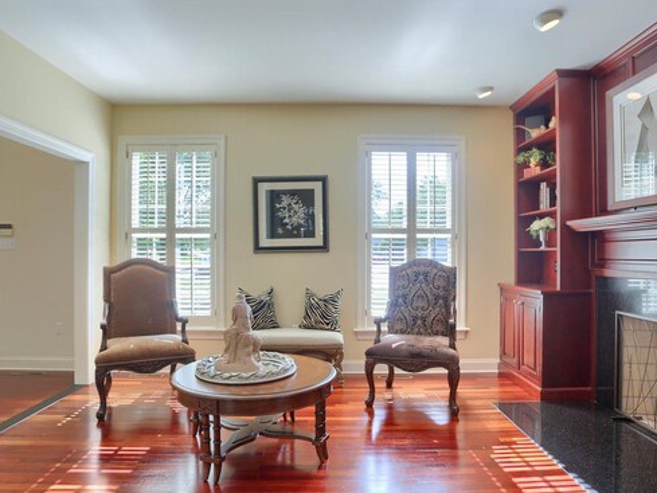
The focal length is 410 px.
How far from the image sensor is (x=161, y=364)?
3081 millimetres

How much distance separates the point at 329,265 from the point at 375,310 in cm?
67

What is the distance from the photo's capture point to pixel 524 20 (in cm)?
266

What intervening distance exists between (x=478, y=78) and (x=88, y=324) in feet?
13.7

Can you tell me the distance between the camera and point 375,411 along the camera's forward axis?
3139 mm

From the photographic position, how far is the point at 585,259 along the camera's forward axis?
338 centimetres

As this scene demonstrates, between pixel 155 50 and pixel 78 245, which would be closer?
pixel 155 50

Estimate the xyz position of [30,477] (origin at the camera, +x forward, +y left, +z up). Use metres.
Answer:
(2.23, 1.63, -1.27)

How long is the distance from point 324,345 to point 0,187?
3.67 meters

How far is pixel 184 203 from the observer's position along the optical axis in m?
4.26

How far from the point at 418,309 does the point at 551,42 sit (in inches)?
90.4

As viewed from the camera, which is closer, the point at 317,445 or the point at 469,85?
the point at 317,445

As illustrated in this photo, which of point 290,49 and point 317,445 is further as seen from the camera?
point 290,49

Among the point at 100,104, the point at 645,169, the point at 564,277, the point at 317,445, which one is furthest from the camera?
the point at 100,104

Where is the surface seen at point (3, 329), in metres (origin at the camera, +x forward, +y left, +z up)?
(4.20, 3.33, -0.86)

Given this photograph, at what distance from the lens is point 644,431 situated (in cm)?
277

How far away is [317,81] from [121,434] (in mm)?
3168

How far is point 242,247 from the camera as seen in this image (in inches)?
167

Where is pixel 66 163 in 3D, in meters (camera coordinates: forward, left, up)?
(4.17, 2.65, 0.84)

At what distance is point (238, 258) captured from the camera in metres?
4.23

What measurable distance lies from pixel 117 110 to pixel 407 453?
421 cm

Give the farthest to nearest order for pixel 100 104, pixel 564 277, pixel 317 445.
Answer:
pixel 100 104
pixel 564 277
pixel 317 445

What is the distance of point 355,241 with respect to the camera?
4.21 m
